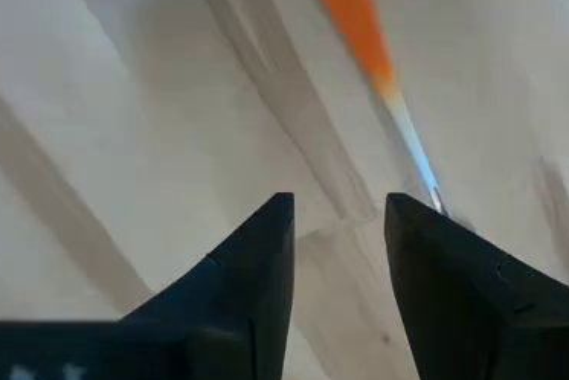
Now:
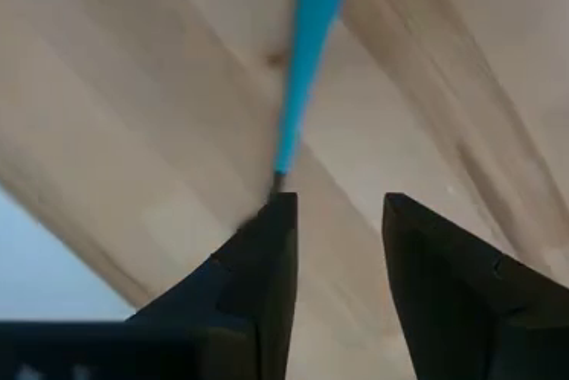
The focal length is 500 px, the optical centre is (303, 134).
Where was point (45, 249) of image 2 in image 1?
out of view
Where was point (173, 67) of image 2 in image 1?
out of view
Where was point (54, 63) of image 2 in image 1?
out of view
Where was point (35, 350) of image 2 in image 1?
on the gripper
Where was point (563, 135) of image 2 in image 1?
out of view
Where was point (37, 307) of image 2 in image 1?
out of view
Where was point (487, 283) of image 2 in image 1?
on the gripper
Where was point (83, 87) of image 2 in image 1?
out of view
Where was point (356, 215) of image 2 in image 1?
out of view
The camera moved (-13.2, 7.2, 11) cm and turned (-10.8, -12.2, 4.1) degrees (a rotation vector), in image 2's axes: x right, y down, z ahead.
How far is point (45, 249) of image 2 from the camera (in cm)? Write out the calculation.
Same point in image 1: out of view, so can't triangulate
Depth by eye ≈ 18.6 cm
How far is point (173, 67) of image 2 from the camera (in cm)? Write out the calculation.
Same point in image 1: out of view, so can't triangulate
Depth by eye ≈ 14.7 cm
